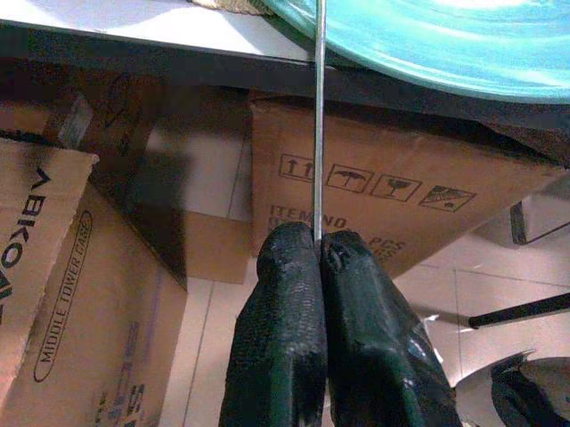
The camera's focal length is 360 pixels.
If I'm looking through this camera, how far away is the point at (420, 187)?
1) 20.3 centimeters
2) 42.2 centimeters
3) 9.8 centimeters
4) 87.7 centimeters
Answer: 2
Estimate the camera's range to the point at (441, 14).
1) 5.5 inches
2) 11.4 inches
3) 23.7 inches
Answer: 1
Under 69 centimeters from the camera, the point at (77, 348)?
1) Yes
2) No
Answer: 1
